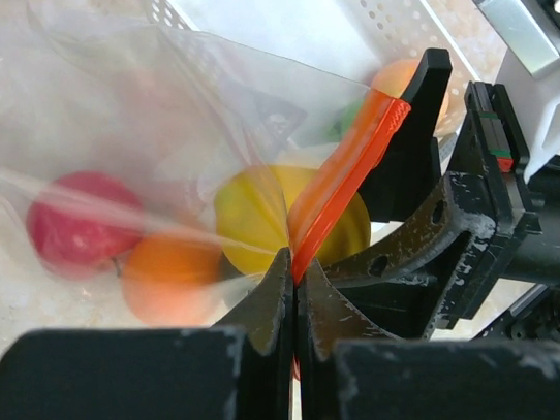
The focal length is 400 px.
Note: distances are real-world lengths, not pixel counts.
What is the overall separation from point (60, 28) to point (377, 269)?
1.173ft

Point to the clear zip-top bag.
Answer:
[94,116]

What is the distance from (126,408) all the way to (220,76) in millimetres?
402

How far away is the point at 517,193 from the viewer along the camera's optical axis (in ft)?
0.41

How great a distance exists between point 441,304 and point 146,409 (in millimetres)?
126

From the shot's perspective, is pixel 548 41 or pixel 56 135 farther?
pixel 56 135

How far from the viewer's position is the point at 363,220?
198mm

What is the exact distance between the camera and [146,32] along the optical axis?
375 mm

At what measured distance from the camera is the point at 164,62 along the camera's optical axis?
38.3 cm

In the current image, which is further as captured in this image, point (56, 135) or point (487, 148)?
point (56, 135)

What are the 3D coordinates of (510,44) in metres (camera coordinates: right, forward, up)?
(0.067, 0.113, 0.048)

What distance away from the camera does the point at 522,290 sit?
1.666ft

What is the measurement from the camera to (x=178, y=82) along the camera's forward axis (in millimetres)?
387

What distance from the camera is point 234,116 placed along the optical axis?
40.4cm

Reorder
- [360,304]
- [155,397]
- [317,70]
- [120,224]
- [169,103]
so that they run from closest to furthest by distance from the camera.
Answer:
[155,397] < [360,304] < [120,224] < [169,103] < [317,70]

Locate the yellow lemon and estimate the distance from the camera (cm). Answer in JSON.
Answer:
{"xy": [259, 214], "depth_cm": 17.3}

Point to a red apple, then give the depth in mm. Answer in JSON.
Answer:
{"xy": [76, 219], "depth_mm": 326}

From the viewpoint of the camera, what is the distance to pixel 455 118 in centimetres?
39.8

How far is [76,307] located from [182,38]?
0.856ft

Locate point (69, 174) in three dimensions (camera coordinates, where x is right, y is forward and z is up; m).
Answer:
(-0.180, 0.351, 0.030)
